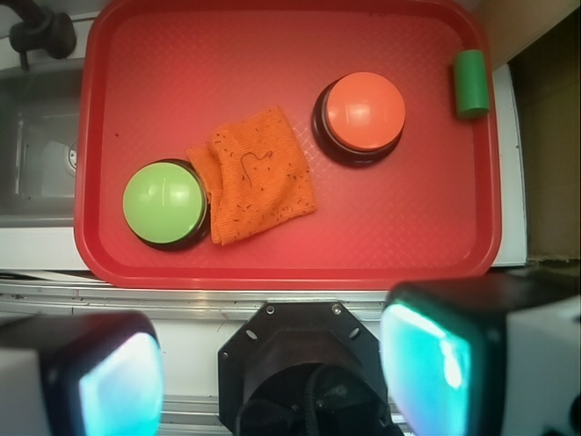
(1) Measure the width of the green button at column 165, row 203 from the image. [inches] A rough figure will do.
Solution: 3in.
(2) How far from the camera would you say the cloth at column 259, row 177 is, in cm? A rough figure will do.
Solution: 26cm.
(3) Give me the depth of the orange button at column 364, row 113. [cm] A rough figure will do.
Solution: 26cm.
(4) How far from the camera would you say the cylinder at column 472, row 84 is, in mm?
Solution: 275mm.
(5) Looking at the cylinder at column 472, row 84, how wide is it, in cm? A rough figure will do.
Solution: 3cm.
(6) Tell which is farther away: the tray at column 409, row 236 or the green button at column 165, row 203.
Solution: The tray.
